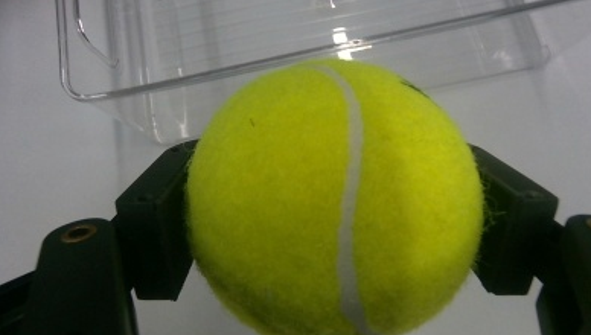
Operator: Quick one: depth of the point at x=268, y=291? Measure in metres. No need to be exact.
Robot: 0.06m
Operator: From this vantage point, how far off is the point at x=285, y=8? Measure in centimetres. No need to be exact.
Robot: 23cm
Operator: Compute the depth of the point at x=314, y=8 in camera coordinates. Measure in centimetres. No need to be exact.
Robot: 23cm
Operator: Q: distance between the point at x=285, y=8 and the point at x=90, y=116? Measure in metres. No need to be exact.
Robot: 0.15m
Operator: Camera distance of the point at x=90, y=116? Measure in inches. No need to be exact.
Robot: 8in
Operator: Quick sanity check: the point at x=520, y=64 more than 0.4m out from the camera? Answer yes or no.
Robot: no
